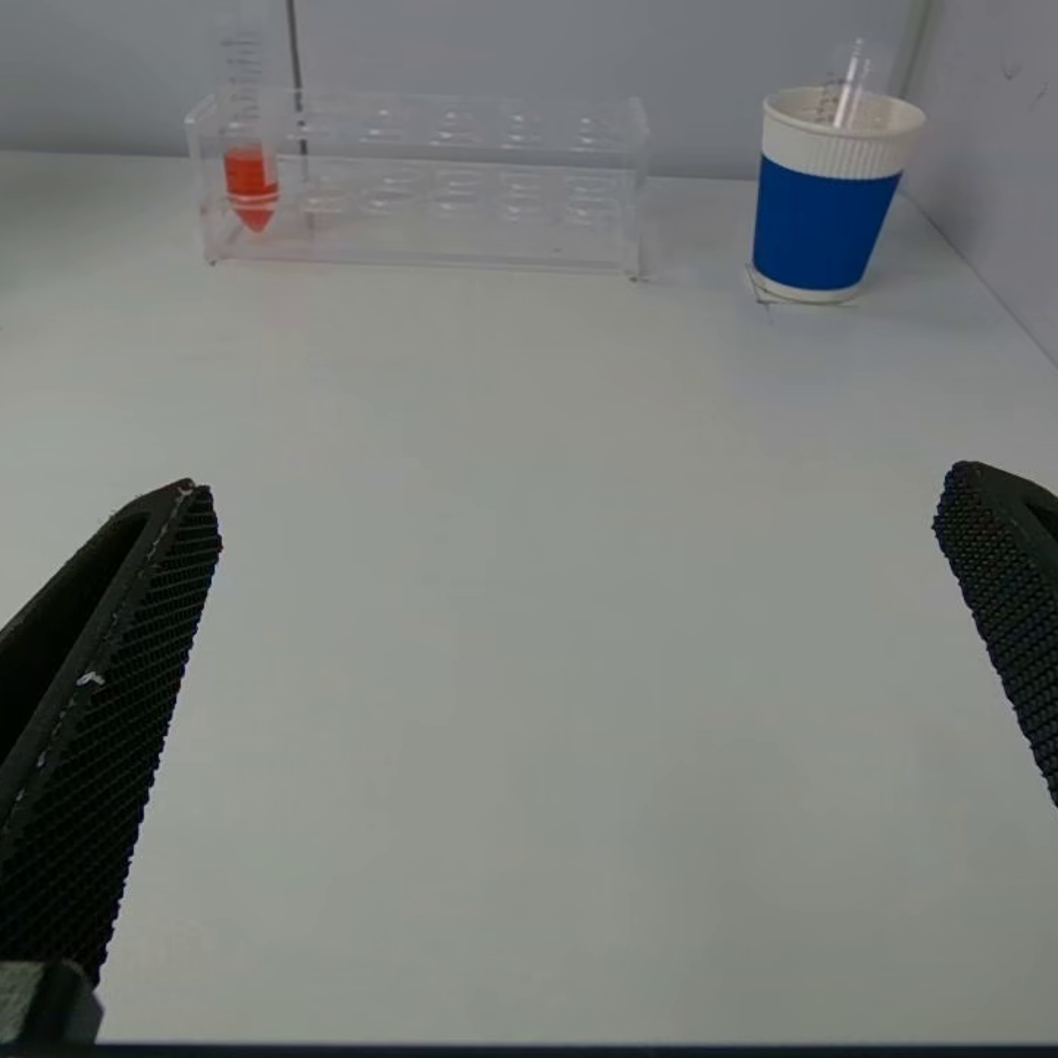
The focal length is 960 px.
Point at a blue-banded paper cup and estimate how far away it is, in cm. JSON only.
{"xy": [832, 166], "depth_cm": 45.2}
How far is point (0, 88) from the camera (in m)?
0.649
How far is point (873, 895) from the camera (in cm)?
23.5
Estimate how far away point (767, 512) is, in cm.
35.8
